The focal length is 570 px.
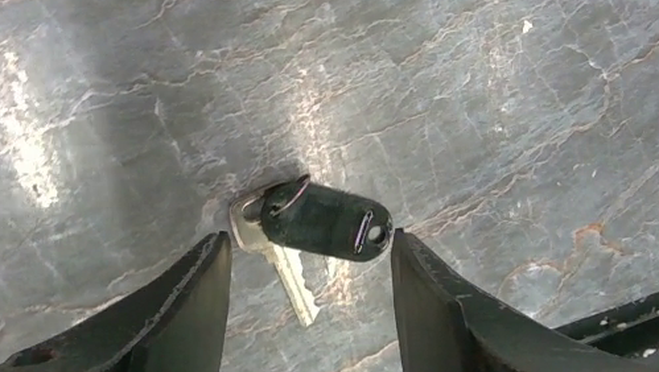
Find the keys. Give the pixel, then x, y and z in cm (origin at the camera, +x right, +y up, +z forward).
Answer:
(324, 222), at (-0.2, -1.2, 18.9)

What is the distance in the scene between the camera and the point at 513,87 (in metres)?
0.20

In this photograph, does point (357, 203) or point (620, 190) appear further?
point (620, 190)

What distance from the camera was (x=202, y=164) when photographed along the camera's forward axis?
17.6 cm

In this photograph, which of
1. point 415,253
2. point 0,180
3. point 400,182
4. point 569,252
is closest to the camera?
point 415,253

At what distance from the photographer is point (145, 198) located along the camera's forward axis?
173 mm

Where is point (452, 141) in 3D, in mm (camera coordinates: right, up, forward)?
(43, 16, 202)

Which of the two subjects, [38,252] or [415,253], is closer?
[415,253]

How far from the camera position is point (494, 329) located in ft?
0.28

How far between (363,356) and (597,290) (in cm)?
10.6

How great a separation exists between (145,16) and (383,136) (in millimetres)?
84

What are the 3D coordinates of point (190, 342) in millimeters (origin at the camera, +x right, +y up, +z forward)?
(-24, -27, 100)

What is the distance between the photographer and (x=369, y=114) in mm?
190

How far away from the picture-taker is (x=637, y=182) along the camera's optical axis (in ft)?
0.77

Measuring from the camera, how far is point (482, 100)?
202mm

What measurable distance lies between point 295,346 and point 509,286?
87 millimetres

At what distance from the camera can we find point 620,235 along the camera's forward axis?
238 millimetres

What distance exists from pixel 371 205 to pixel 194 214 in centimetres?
5.9
